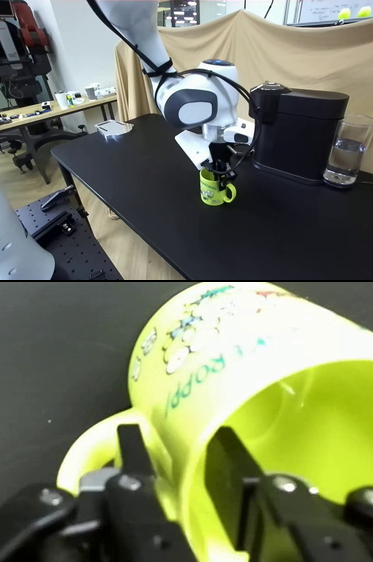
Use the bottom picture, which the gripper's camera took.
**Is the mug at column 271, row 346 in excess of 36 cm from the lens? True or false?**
False.

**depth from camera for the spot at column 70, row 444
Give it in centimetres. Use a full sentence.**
The camera is separated from the spot at column 70, row 444 by 24.7 cm.

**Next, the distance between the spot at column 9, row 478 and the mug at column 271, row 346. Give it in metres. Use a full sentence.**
The straight-line distance between the spot at column 9, row 478 and the mug at column 271, row 346 is 0.146 m.

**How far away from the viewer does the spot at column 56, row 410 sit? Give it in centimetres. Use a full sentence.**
Measured from the camera, the spot at column 56, row 410 is 23.8 cm away.

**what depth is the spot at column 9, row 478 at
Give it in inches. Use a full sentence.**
The distance between the lens and the spot at column 9, row 478 is 9.7 in.

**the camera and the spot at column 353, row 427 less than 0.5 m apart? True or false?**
True.

